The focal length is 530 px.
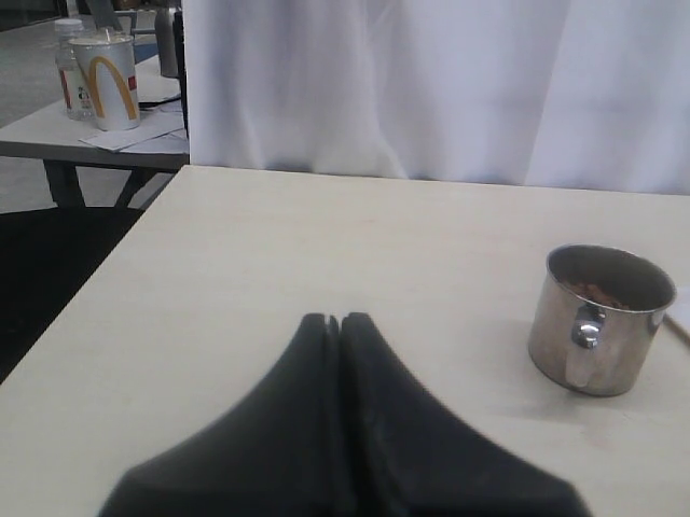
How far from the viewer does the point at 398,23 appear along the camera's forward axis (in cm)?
59.7

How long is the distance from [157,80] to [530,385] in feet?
3.361

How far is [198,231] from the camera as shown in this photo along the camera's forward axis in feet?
1.831

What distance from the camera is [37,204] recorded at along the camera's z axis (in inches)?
88.65

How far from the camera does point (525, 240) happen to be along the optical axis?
564mm

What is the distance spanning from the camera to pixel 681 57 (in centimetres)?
60.2

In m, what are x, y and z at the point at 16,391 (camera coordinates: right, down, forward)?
(-0.220, 0.106, 0.361)

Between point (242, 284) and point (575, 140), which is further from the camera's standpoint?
point (575, 140)

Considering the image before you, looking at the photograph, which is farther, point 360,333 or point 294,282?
point 294,282

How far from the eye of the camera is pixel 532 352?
1.324ft

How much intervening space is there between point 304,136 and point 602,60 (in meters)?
0.357

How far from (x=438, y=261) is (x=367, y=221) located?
103 mm

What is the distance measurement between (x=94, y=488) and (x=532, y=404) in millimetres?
277

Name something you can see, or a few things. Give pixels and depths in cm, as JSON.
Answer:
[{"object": "filled mug", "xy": [598, 319], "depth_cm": 33.3}]

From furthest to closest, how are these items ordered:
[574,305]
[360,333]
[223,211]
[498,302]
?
[223,211] > [498,302] > [574,305] > [360,333]

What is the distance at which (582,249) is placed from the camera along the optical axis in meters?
0.397

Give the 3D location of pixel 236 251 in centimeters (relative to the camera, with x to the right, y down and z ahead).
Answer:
(-10.5, 1.7, 52.6)

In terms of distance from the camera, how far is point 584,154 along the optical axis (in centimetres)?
66.7
